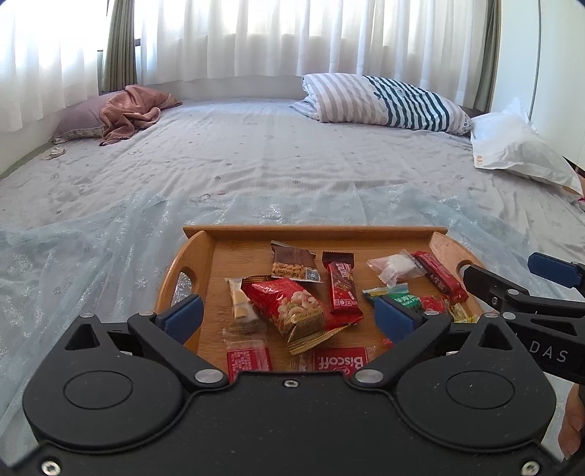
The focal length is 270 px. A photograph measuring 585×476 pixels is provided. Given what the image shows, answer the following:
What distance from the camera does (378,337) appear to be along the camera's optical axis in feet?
0.770

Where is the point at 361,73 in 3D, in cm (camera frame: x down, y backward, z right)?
(-89.5, -133.9, 39.1)

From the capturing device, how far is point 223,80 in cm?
135.6

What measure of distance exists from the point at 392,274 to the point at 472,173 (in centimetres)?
66.2

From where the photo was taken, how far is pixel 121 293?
0.246m

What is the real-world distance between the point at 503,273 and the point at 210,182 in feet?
1.713

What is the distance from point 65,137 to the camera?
0.811 meters

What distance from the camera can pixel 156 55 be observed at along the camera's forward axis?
1193mm

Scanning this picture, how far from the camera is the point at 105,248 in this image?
11.62 inches

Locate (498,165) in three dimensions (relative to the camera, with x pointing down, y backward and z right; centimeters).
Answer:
(-22.9, -73.1, 71.6)

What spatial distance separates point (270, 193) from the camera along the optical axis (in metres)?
0.461

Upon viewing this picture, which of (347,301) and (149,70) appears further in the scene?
(149,70)

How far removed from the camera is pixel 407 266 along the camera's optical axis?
11.53 inches

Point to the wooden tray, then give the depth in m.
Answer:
[314, 231], 0.346 m

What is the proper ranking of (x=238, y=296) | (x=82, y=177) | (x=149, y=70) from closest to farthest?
(x=238, y=296)
(x=82, y=177)
(x=149, y=70)

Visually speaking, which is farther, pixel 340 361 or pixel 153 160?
pixel 153 160

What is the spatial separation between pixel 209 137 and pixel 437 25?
1558 mm

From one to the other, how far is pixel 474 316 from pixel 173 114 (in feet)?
4.127
